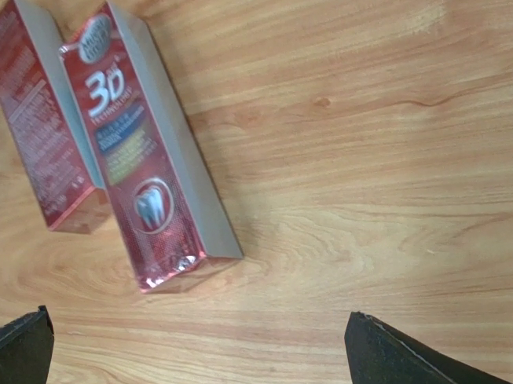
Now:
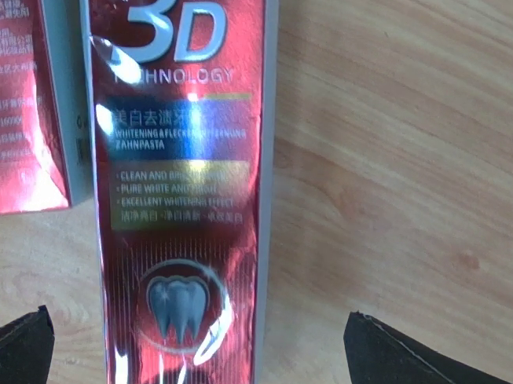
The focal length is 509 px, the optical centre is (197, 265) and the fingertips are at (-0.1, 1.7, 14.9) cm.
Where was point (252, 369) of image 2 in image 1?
[194, 217]
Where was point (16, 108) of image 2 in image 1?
[66, 160]
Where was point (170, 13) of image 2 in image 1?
[105, 86]
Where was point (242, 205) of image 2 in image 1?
[156, 138]
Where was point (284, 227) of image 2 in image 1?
[216, 154]
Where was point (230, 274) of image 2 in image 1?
[163, 173]
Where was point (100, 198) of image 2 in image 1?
[102, 174]
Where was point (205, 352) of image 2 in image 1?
[169, 222]
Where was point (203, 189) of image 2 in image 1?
[139, 143]
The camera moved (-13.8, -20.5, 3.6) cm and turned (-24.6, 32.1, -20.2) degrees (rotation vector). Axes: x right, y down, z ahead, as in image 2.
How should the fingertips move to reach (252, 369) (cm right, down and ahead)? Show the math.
Match in image 1: (194, 217)
Lens distortion: small
Without the rotation = (194, 217) rotated by (24.6, -32.1, 20.2) degrees = (-78, -125)
Parallax in y = -125 - 369 = -494 px
Pixels from centre = -125 - 265 = -390 px
Depth = (focal length * move down - pixels from centre * move ahead) / parallax = (509 * (-20.5) - (-390) * 3.6) / (-494) = (-10434.5 - (-1404)) / (-494) = -9030.5 / (-494) = 18.3 cm
Right of the camera = (x - centre x) * depth / focal length = (252 - 197) * 18.3 / 509 = 2.0 cm
Down from the camera = (y - centre y) * depth / focal length = (369 - 265) * 18.3 / 509 = 3.7 cm
Offset = (right, down, depth) - fingertips = (2.0, 3.7, 18.3) - (-0.1, 1.7, 14.9) = (2.1, 2.0, 3.4) cm
If I closed now, would that point be between the fingertips? no
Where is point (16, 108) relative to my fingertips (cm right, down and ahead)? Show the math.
Match in image 1: (66, 160)
Lens distortion: small
Without the rotation = (66, 160) rotated by (24.6, -32.1, 20.2) degrees = (-305, -384)
Parallax in y = -384 - 108 = -492 px
Pixels from centre = -384 - 265 = -649 px
Depth = (focal length * move down - pixels from centre * move ahead) / parallax = (509 * (-20.5) - (-649) * 3.6) / (-492) = (-10434.5 - (-2336.4)) / (-492) = -8098.1 / (-492) = 16.5 cm
Right of the camera = (x - centre x) * depth / focal length = (16 - 197) * 16.5 / 509 = -5.9 cm
Down from the camera = (y - centre y) * depth / focal length = (108 - 265) * 16.5 / 509 = -5.1 cm
Offset = (right, down, depth) - fingertips = (-5.9, -5.1, 16.5) - (-0.1, 1.7, 14.9) = (-5.8, -6.8, 1.6) cm
If I closed now, would that point be between the fingertips? no
